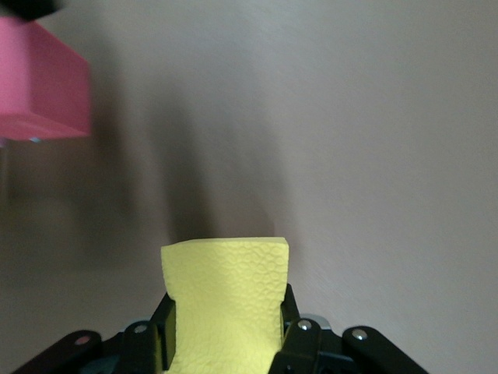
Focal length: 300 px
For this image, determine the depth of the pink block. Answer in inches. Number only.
7.3
